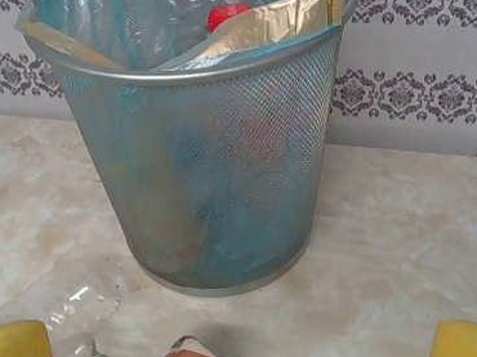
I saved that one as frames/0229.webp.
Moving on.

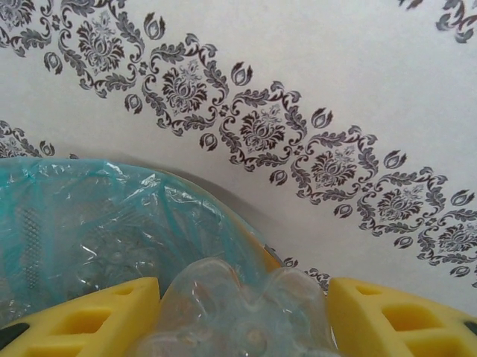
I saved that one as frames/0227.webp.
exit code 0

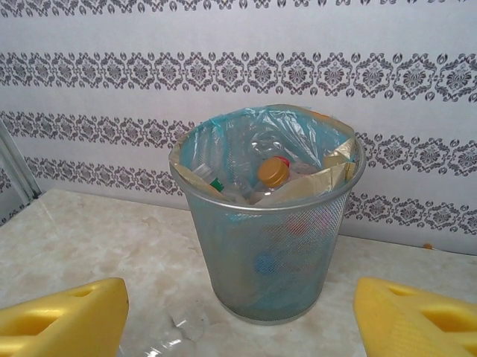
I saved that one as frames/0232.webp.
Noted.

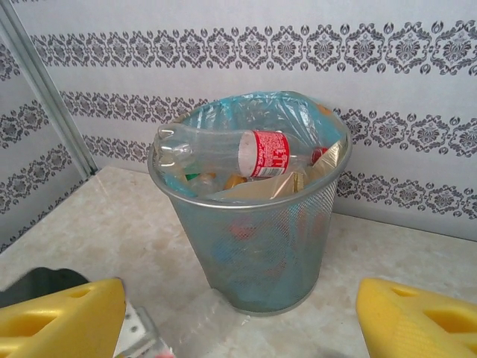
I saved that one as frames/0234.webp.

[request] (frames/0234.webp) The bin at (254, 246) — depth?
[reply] It's roughly 0.350 m from the lens.
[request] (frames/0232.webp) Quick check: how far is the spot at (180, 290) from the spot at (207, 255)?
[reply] 0.168 m or so.
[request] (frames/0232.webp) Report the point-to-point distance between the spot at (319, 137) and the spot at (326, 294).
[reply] Just about 0.283 m.
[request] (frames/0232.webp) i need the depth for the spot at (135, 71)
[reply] Roughly 0.568 m.
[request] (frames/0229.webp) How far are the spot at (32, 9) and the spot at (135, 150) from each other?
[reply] It's about 0.134 m.
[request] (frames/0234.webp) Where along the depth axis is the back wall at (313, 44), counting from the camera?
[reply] I'd say 0.464 m.
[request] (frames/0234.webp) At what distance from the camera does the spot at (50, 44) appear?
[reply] The camera is 0.673 m from the spot at (50, 44).
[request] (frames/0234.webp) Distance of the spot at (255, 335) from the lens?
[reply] About 0.463 m from the camera.
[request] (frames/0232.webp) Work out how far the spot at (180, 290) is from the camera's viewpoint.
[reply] 0.551 m or so.
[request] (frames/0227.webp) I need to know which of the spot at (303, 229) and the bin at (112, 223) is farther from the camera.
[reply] The spot at (303, 229), by depth.
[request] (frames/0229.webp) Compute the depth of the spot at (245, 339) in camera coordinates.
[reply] Depth: 0.486 m.
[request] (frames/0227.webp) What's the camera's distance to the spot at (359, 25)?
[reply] Roughly 0.159 m.
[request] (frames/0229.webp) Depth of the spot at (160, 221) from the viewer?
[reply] Roughly 0.447 m.
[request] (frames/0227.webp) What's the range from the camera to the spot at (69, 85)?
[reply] The depth is 0.208 m.
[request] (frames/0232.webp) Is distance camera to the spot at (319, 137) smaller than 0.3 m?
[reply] No.
